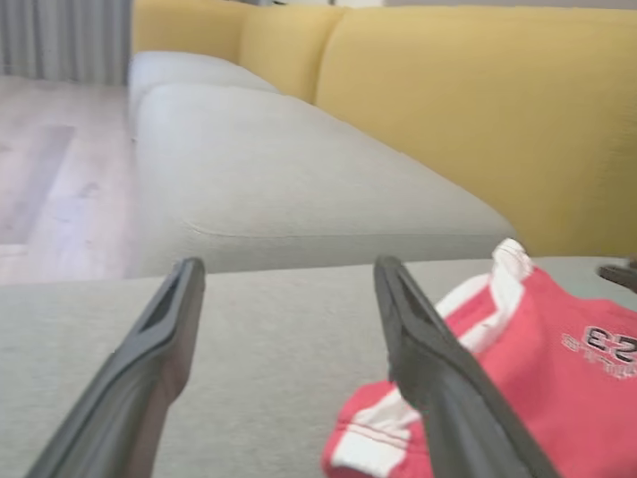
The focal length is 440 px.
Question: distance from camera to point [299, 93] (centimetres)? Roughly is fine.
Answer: approximately 166 cm

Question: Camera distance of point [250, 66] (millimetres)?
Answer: approximately 2277 mm

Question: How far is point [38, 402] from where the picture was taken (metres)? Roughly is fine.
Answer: approximately 0.20 m

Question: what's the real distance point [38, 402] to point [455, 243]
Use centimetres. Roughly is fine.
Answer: approximately 56 cm

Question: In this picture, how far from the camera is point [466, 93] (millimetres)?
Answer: approximately 892 mm

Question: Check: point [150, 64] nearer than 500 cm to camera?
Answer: yes

